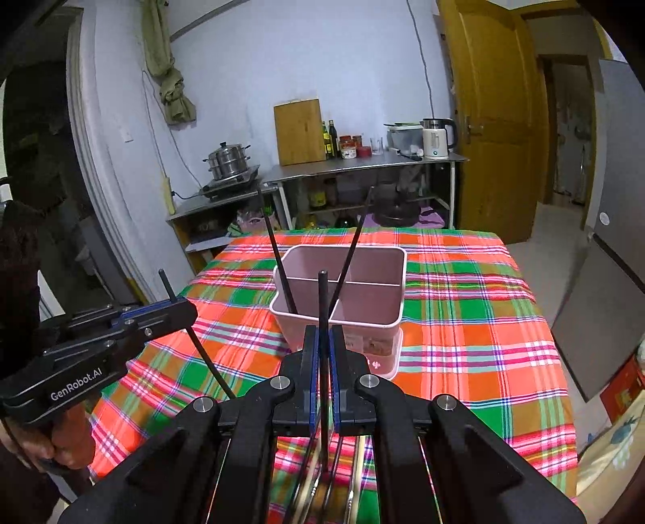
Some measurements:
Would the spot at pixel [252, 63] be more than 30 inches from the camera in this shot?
Yes
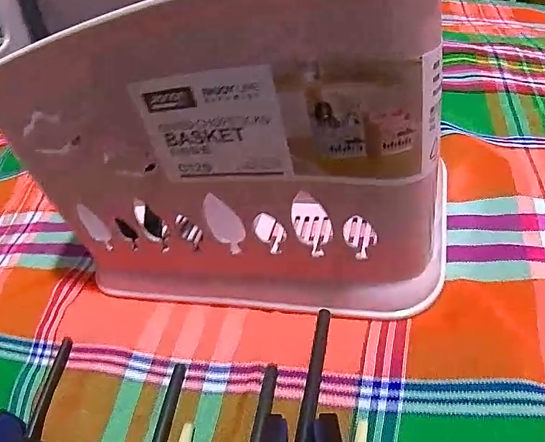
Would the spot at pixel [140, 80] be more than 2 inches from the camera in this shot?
Yes
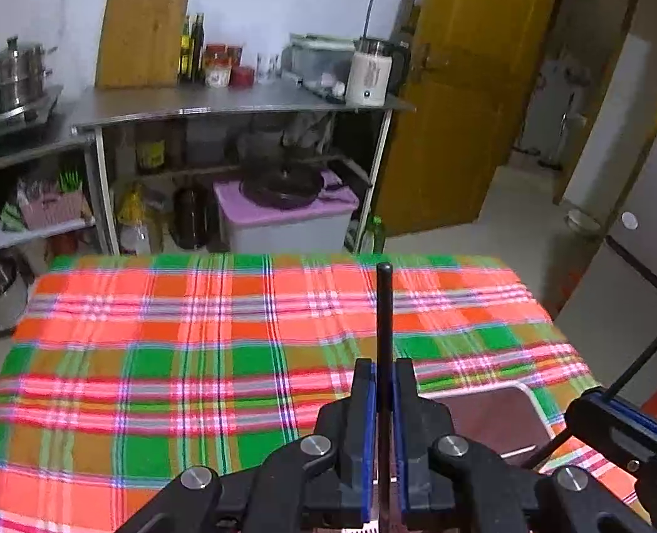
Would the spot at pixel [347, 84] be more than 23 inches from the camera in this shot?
Yes
